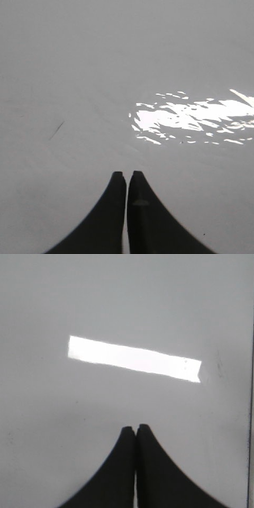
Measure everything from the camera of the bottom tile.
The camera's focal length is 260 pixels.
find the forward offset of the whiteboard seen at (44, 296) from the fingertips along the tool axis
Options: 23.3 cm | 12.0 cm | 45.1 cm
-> 12.0 cm
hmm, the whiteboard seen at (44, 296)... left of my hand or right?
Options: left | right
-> left
